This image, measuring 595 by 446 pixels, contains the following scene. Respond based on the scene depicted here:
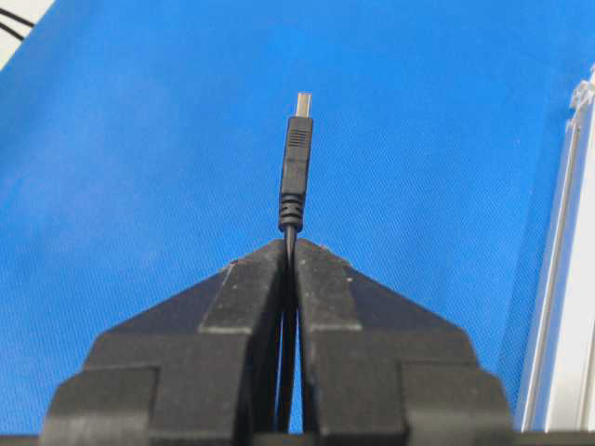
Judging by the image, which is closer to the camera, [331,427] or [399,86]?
[331,427]

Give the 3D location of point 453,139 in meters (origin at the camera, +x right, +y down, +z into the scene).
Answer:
(0.075, -0.043, 0.285)

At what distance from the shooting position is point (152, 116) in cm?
27.7

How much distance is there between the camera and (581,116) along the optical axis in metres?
0.280

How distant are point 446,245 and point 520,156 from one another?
0.206 feet

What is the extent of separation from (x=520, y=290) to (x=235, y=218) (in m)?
0.123

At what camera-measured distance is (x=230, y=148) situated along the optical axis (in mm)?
273

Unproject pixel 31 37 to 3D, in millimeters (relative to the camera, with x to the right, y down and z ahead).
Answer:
(-128, -94, 293)

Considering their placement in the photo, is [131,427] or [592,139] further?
[592,139]

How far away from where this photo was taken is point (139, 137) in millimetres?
272

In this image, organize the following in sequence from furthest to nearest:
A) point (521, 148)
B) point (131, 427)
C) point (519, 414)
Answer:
point (521, 148) > point (519, 414) > point (131, 427)

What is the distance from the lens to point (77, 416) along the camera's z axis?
0.212ft

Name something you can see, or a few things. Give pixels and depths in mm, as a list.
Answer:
- plug (296, 158): 162 mm

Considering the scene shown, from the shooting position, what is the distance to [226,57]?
0.297 m

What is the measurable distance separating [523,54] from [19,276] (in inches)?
10.34

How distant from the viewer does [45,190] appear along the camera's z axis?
256 millimetres

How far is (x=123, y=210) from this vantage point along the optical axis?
0.255 m

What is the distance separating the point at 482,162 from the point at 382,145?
0.047m
